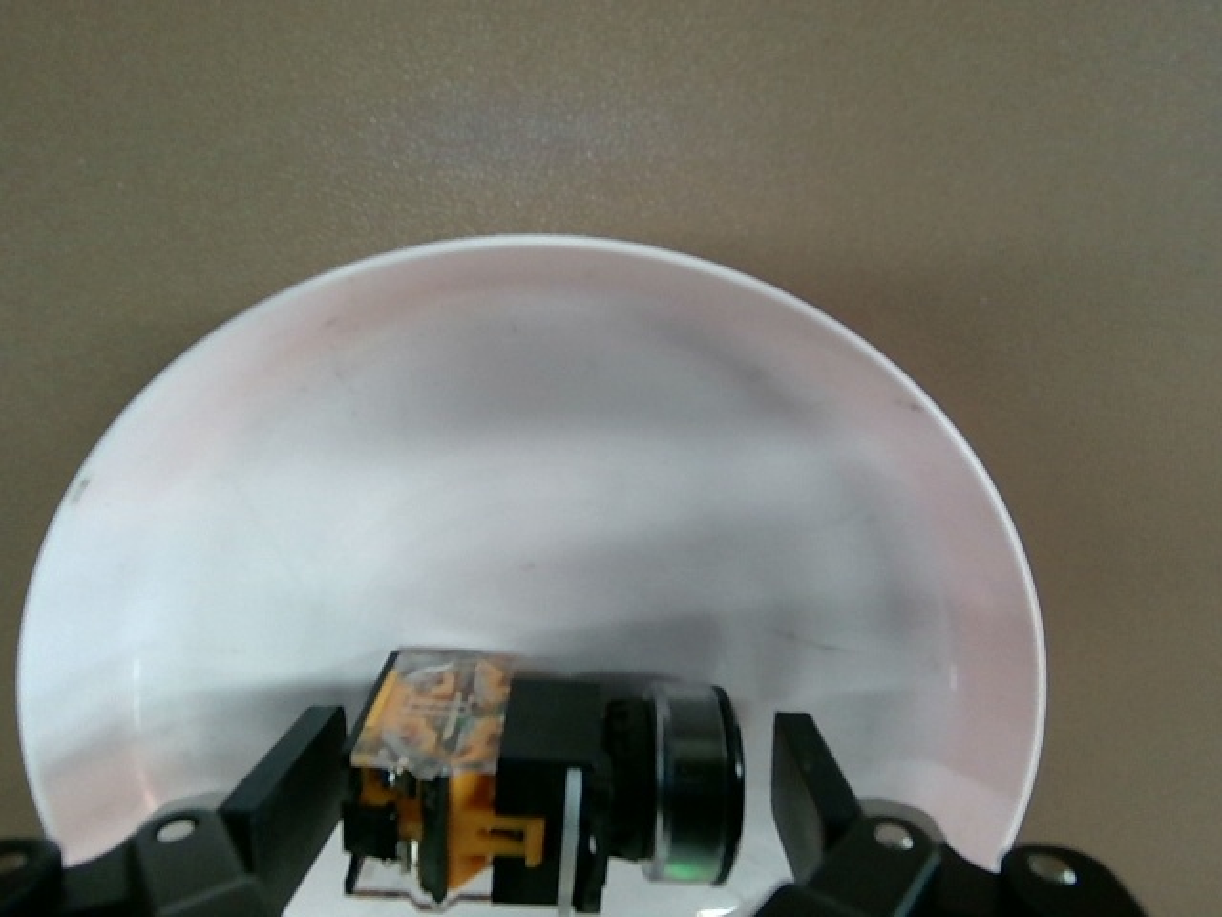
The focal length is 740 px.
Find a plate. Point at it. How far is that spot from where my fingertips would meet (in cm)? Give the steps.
Where the fingertips would meet: pixel (567, 730), depth: about 16.4 cm
Plate: pixel (569, 453), depth: about 13.9 cm
Ahead = object depth - fingertip depth = 13.9 - 16.4 = -2.5 cm
Right of the fingertips: about 0.2 cm
Down from the fingertips: about -6.1 cm
Straight-line distance = sqrt(ahead^2 + right^2 + down^2) = sqrt((-2.5)^2 + 0.2^2 + (-6.1)^2) = 6.6 cm
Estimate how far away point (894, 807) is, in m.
0.15
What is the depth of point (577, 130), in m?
0.13
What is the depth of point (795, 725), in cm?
13.9
